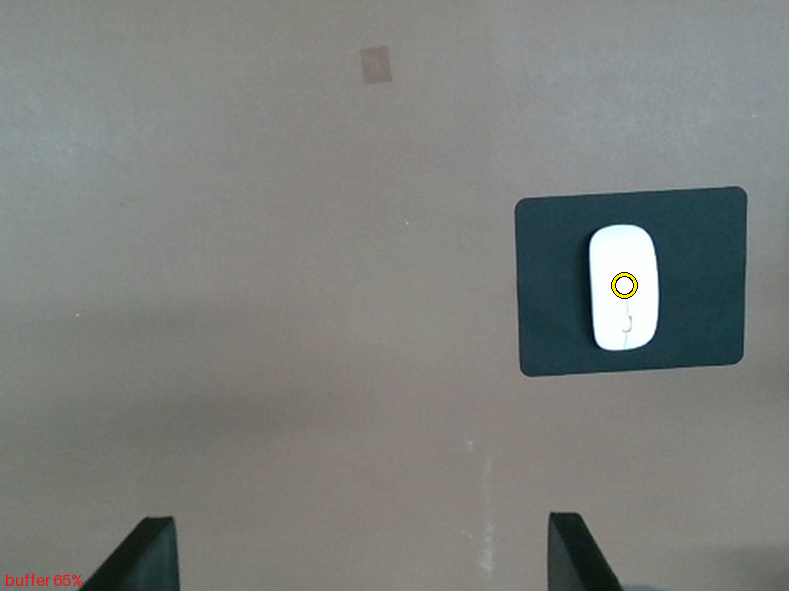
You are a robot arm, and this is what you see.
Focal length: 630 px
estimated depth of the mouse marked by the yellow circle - 54.7 cm.
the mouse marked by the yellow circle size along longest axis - 10.9 cm.
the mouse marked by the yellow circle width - 6.0 cm.
